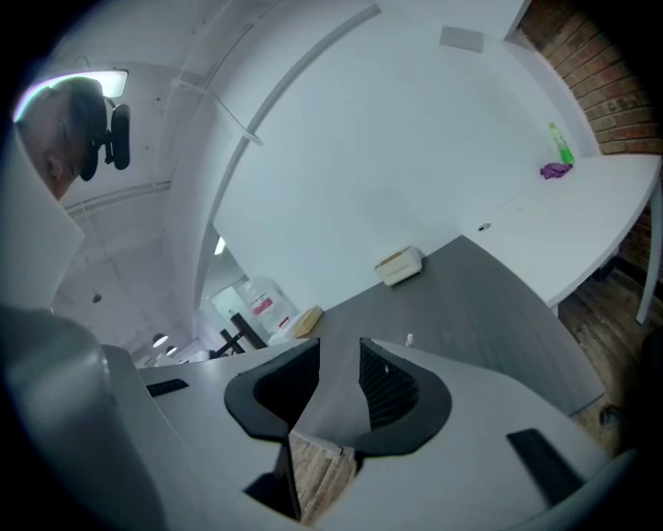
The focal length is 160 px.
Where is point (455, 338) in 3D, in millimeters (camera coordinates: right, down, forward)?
(247, 156, 260)

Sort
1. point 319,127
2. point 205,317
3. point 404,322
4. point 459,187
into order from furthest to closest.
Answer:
point 205,317 > point 319,127 > point 459,187 > point 404,322

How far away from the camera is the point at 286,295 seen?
1.135 metres

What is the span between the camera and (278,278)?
3.629 feet

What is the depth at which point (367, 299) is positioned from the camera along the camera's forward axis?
2.463 feet

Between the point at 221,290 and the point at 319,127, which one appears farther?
the point at 221,290

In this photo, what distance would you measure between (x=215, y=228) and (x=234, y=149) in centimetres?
75.8

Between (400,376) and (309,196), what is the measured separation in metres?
0.849

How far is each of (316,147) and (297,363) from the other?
0.872 metres

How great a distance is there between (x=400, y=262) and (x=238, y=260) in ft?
4.202

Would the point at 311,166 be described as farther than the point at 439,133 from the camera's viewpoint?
Yes

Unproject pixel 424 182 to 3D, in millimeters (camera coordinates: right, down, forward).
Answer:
(370, -345, 563)

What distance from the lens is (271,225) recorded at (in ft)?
3.109

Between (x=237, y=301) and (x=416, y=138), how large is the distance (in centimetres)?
450.0

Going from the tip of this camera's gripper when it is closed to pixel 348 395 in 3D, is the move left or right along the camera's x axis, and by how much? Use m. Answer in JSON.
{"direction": "right", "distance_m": 0.037}

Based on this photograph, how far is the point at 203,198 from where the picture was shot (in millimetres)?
1105

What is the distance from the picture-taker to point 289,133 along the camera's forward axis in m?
0.683

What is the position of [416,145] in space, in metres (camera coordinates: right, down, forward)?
(0.336, -0.492, 0.515)

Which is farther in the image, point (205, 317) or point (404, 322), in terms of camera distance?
point (205, 317)

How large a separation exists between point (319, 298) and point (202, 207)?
1.383m

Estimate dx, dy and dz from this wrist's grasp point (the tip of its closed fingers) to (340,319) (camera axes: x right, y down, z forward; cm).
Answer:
(2.7, 22.7, 64.4)

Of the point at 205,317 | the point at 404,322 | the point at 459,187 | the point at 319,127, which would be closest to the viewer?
the point at 404,322

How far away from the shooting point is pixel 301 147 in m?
0.695

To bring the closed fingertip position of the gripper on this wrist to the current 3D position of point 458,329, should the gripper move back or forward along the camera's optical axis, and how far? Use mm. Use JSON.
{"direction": "forward", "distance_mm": 165}

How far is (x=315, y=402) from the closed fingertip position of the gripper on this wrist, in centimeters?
41.8

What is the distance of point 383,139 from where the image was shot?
0.555 meters

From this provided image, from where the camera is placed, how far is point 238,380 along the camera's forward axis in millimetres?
51
